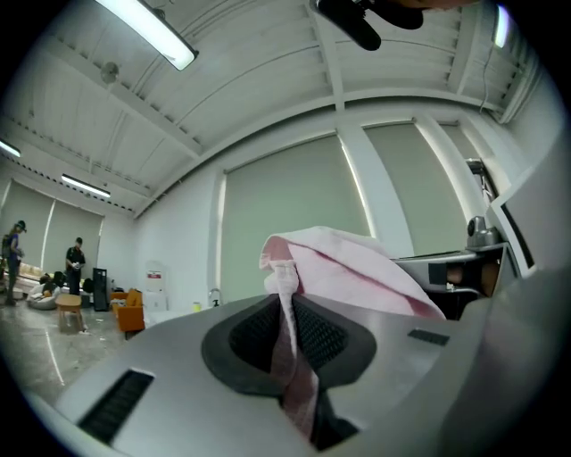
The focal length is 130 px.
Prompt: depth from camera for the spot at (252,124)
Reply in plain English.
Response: The depth of the spot at (252,124) is 1.28m.

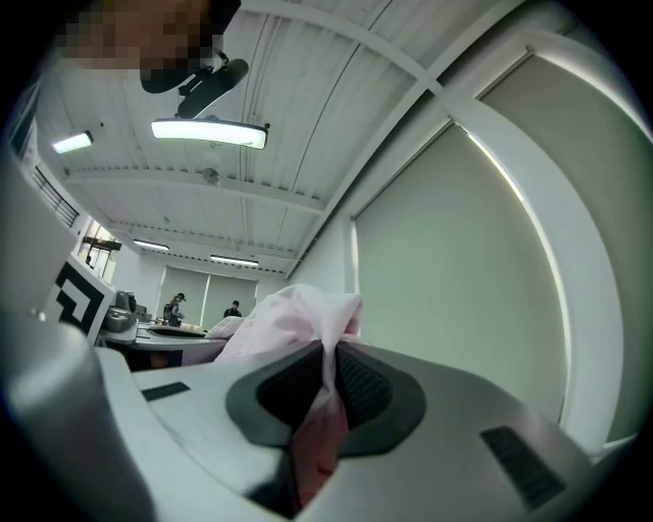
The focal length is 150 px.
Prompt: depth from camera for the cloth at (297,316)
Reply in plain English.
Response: The depth of the cloth at (297,316) is 0.13m.

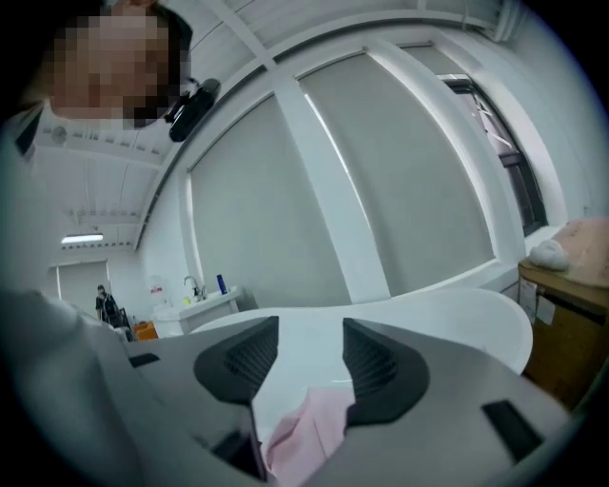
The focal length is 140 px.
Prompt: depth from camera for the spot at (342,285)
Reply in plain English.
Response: The depth of the spot at (342,285) is 0.90m.

